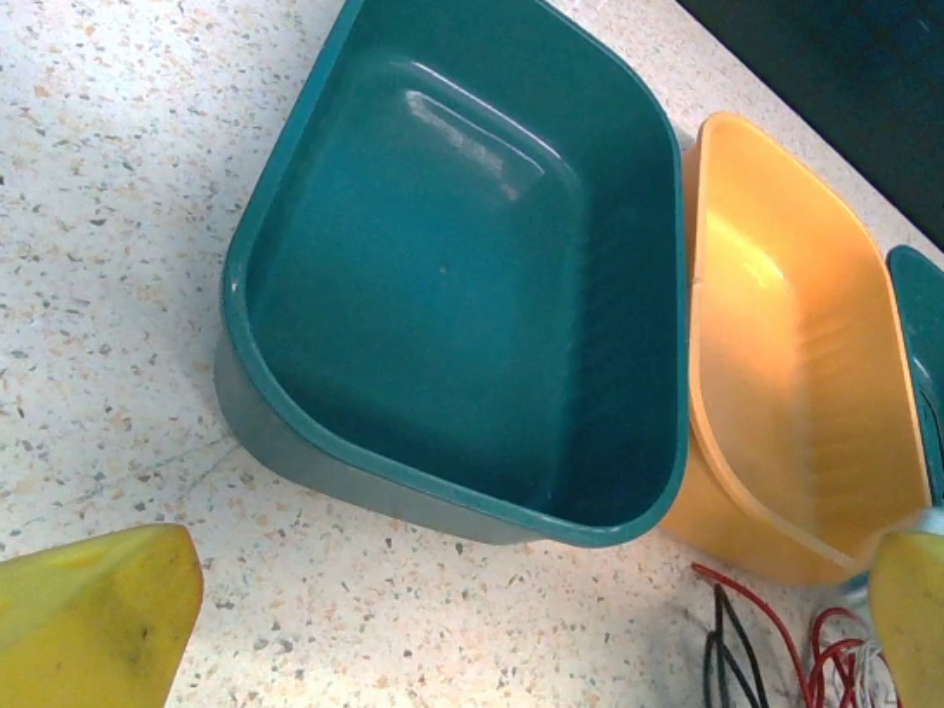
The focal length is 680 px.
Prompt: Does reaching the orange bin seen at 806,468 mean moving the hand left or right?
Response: Right.

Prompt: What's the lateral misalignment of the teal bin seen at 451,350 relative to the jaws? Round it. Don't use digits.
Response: Left by three centimetres.

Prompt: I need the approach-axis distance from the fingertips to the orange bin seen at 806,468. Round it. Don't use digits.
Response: Twenty-three centimetres.

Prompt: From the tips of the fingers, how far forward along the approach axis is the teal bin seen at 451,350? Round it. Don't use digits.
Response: Seventeen centimetres.

